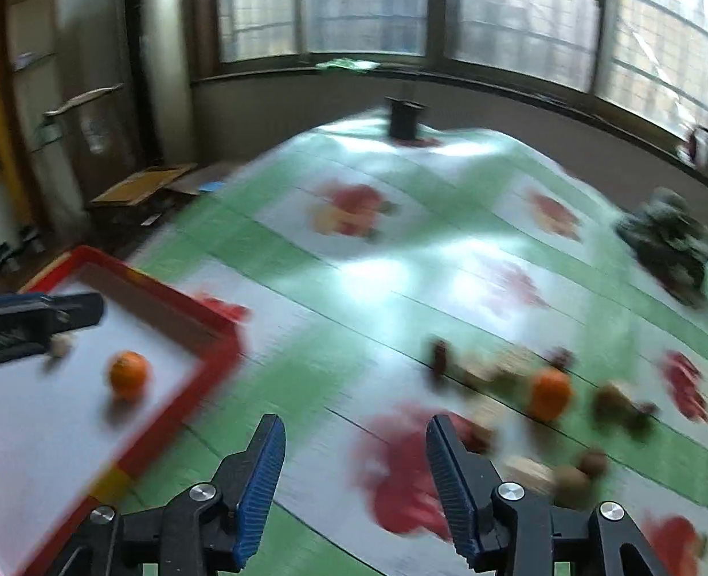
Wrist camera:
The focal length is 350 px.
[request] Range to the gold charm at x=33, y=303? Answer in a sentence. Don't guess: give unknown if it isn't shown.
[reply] unknown
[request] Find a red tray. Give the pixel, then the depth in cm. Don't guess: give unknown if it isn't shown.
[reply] x=210, y=323, 25.4 cm
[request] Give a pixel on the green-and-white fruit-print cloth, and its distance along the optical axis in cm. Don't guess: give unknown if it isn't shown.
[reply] x=324, y=295, 30.5 cm
